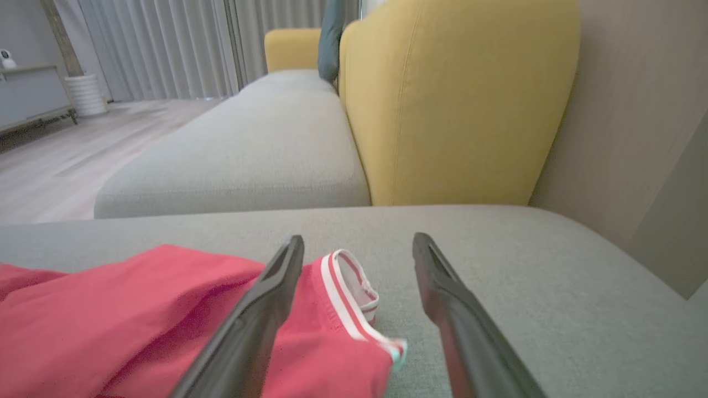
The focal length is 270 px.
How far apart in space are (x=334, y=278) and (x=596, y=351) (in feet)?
0.68

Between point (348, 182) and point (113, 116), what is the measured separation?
3206 millimetres

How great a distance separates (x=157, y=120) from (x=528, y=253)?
2.99 m

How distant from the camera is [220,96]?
3316mm

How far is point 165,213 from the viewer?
511mm

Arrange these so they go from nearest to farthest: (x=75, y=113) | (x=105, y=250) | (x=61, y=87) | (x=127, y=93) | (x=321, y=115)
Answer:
(x=105, y=250) < (x=321, y=115) < (x=61, y=87) < (x=75, y=113) < (x=127, y=93)

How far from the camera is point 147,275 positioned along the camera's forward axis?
0.606 ft

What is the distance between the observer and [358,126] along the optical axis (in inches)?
29.36

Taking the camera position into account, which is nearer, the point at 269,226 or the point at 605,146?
the point at 269,226

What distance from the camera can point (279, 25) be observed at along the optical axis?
302.5cm

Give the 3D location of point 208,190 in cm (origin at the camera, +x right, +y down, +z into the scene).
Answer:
(-28.1, -5.8, 52.1)

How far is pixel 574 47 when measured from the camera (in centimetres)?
38.5

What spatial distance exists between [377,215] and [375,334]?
0.753 feet

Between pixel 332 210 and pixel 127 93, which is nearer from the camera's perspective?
pixel 332 210

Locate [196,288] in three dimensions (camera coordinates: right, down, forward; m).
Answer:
(-0.099, 0.042, 0.169)

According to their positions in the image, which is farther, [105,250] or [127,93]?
[127,93]

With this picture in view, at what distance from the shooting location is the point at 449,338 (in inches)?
2.80

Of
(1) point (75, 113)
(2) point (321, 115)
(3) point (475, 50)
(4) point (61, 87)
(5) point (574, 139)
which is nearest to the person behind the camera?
(3) point (475, 50)

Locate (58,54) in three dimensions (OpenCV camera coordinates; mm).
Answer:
(-2717, -1534, 2313)

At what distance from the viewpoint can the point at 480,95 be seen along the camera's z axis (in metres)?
0.41

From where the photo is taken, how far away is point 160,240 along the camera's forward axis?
314mm

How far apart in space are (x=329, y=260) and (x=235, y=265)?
0.07m

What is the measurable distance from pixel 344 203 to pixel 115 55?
13.472 ft
